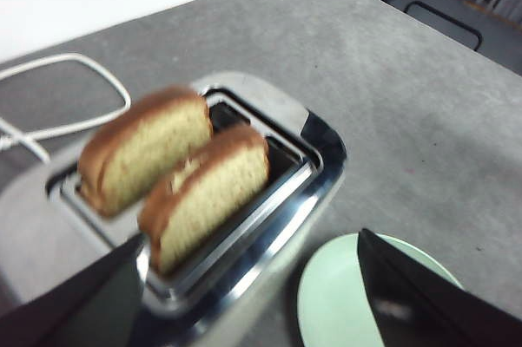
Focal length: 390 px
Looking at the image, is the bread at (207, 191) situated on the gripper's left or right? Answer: Left.
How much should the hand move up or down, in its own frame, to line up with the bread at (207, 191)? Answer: 0.037 metres down.
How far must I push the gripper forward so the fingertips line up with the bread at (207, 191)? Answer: 0.107 metres.
